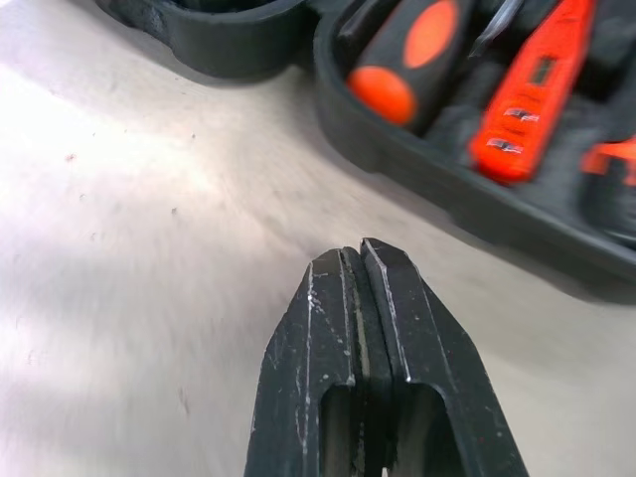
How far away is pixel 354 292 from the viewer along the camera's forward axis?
75 mm

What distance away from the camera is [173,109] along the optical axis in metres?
0.126

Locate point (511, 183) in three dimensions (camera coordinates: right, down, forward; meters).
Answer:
(0.053, -0.015, 0.108)

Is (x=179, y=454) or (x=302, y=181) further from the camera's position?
(x=302, y=181)

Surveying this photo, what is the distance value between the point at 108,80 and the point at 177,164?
39mm

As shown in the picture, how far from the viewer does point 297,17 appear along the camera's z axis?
123mm

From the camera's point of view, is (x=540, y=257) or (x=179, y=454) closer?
(x=179, y=454)

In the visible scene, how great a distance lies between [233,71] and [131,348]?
0.091 meters

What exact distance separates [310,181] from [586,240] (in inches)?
2.98

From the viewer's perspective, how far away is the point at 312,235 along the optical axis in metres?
0.115

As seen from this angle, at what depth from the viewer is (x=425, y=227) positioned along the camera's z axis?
120 millimetres

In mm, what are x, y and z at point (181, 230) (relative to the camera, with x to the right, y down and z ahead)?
(-39, -2, 113)

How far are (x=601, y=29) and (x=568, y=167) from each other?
0.065 metres

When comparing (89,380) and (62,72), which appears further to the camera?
(62,72)

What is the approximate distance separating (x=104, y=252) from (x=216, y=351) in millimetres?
42

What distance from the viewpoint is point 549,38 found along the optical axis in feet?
0.432

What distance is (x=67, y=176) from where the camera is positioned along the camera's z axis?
0.378 feet

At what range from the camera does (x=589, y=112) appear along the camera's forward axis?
0.126 metres

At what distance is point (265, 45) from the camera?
12.3 cm

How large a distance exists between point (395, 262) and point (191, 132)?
8.1cm

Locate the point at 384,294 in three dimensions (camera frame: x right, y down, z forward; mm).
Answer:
(12, 10, 69)
